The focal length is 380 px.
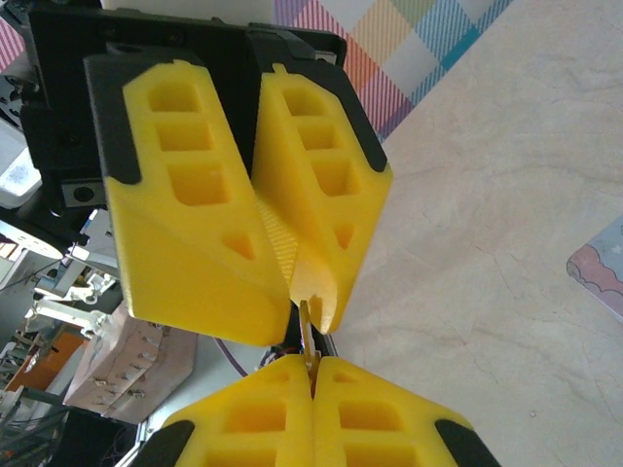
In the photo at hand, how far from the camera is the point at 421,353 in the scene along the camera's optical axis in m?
0.421

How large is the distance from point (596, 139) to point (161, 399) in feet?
2.963

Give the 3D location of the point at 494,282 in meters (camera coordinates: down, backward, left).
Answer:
(0.050, -0.398, -0.197)

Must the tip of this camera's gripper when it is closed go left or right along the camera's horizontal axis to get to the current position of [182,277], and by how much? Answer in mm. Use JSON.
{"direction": "left", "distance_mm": 24}

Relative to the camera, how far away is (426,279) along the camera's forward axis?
47.0 centimetres

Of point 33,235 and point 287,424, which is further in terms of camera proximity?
point 33,235

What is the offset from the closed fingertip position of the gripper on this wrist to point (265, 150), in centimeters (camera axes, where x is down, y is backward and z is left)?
(-5.8, -0.9, 1.3)

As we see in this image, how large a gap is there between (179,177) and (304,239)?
0.097 feet

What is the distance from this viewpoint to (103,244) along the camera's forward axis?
1.383 ft

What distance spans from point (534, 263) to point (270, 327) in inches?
15.16

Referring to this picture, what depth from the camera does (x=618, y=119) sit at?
0.387 metres

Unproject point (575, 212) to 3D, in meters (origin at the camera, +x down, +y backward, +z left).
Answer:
(-0.022, -0.371, -0.263)

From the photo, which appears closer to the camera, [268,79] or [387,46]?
[268,79]

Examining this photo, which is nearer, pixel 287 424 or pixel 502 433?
pixel 287 424

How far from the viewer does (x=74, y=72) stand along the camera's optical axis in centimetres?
9.9

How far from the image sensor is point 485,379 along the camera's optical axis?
0.355m

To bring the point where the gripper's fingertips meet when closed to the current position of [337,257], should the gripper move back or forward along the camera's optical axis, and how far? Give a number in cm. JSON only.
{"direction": "back", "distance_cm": 1.7}

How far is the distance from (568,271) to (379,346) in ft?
0.815

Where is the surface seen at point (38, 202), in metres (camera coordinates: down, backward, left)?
(-0.032, -0.376, 0.266)

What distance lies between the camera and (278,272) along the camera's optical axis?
68 mm

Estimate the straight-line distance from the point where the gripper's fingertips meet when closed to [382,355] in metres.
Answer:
0.395

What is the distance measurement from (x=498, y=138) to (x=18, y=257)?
27.23 inches

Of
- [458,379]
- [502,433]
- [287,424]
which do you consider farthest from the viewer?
[458,379]

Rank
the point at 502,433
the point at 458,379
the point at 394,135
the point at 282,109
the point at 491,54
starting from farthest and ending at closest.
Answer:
the point at 394,135 → the point at 491,54 → the point at 458,379 → the point at 502,433 → the point at 282,109

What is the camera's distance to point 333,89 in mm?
102

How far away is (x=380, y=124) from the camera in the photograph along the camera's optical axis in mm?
775

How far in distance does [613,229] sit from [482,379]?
174 millimetres
